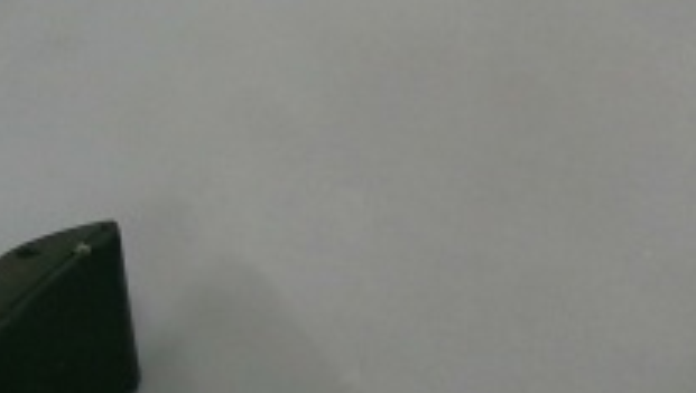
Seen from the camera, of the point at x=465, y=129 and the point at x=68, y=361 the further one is the point at x=465, y=129.
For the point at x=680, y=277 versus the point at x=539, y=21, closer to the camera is the point at x=680, y=277.
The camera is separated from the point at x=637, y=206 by 0.102 m.
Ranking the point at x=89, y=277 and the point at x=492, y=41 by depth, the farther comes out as the point at x=492, y=41.
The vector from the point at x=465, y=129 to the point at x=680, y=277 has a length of 0.038 m.
